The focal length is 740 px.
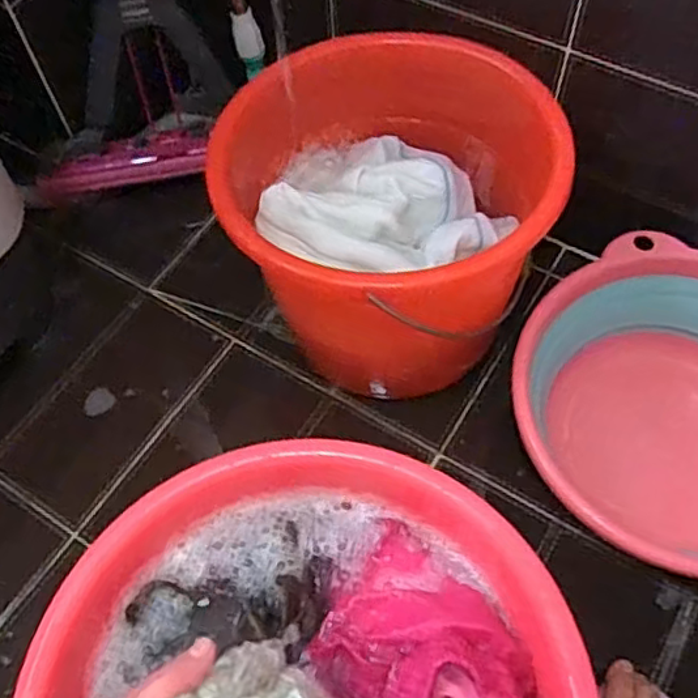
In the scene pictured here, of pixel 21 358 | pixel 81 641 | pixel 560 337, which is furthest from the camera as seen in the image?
pixel 21 358

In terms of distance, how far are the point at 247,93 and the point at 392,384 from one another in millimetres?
377

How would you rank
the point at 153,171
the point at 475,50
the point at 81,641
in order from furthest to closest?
the point at 153,171 → the point at 475,50 → the point at 81,641

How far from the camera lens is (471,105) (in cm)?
78.5

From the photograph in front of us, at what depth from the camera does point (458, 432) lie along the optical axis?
880 mm

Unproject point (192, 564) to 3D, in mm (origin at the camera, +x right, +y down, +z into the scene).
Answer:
(-117, 161, 556)

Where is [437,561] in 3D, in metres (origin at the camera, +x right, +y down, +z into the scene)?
(0.065, 0.157, 0.549)

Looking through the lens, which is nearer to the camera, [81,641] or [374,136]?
[81,641]

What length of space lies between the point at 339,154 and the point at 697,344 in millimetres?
473

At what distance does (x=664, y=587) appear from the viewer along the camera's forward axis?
78.4 centimetres

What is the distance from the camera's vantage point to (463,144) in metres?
0.825

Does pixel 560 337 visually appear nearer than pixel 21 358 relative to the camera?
Yes

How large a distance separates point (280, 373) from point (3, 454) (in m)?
0.355

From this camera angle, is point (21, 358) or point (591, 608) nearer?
point (591, 608)

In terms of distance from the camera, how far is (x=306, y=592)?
0.546 metres

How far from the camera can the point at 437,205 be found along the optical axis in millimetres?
816

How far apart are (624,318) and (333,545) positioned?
0.497m

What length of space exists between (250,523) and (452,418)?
1.243 feet

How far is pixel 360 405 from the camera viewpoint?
0.919 meters

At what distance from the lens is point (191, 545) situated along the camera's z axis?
561mm

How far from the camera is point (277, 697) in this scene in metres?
0.418

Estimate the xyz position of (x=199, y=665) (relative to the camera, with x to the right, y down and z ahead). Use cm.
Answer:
(-8.3, 17.5, 41.1)

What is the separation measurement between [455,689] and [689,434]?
1.672 ft
